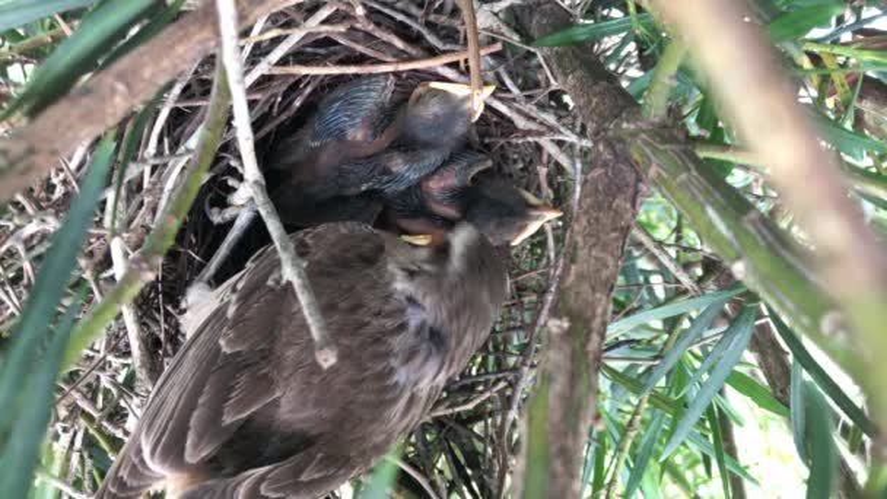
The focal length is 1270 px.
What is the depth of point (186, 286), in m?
0.62
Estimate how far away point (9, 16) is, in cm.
46.1
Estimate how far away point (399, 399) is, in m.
0.56
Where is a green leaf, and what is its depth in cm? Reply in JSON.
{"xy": [715, 377], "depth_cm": 54.1}
